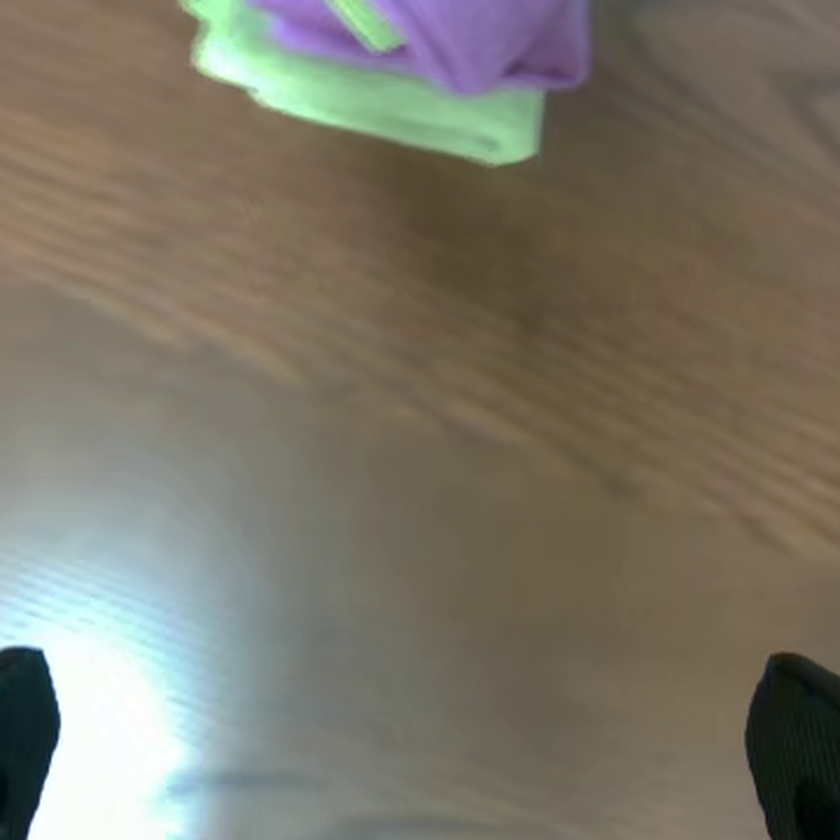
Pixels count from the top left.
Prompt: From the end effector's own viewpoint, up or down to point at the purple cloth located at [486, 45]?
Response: For pointing at the purple cloth located at [486, 45], the required shift in the wrist image is up.

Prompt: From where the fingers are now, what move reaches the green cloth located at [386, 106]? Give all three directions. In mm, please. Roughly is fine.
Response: Along the gripper's own axes, the green cloth located at [386, 106] is offset from the fingertips by 4 mm left, 49 mm up and 311 mm forward.

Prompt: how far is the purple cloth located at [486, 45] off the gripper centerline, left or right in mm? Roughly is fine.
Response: To line the gripper up with the purple cloth located at [486, 45], it needs to move 37 mm right.

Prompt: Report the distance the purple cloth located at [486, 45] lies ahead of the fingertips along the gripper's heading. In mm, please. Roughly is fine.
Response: In the pointing direction, the distance still to close between the jaws and the purple cloth located at [486, 45] is 271 mm.

